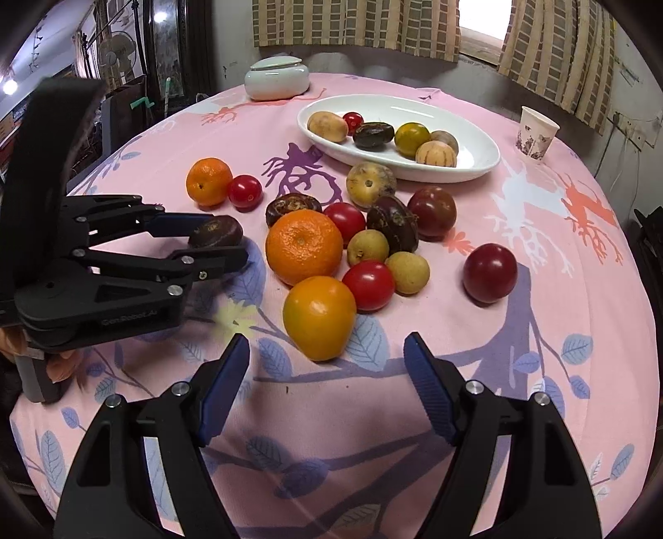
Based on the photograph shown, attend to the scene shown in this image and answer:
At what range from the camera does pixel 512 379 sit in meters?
0.118

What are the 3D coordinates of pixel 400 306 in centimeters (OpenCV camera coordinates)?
(4.5, 2.2, 15.3)

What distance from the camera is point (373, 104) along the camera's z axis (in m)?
0.338

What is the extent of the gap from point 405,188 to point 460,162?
106 millimetres

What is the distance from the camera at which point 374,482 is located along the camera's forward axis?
0.091 m

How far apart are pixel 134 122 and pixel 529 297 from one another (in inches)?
81.10

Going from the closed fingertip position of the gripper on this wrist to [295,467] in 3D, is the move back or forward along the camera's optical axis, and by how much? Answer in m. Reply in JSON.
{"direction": "back", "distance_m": 0.033}

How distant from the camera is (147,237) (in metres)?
0.195

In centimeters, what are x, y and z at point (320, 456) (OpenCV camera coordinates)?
(-0.4, 9.1, 10.1)

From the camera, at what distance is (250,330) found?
0.144 m

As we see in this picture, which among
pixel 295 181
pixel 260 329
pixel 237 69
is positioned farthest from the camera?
pixel 237 69

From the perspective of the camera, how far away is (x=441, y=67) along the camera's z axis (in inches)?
26.96

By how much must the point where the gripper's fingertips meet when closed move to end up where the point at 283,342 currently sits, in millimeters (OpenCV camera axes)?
(-26, 4, 9)

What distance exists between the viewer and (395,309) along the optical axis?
15.2cm

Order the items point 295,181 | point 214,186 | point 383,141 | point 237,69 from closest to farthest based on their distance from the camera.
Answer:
point 214,186 < point 295,181 < point 383,141 < point 237,69

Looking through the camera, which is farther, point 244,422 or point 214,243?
point 214,243

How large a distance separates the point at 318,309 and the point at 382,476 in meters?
0.092

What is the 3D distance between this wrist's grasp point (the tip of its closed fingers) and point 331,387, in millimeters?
25

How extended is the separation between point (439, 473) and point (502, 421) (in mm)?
64

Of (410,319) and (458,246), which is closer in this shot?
(410,319)

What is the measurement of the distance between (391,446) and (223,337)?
0.113 m

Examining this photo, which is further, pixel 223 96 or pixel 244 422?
pixel 223 96

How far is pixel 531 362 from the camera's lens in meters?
0.122

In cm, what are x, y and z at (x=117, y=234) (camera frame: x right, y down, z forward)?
(-14.0, -2.4, 12.5)

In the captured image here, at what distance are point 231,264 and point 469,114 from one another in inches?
20.46

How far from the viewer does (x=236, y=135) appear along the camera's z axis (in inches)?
12.13

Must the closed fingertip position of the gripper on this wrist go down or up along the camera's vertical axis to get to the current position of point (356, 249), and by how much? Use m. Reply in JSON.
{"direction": "up", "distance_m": 0.050}
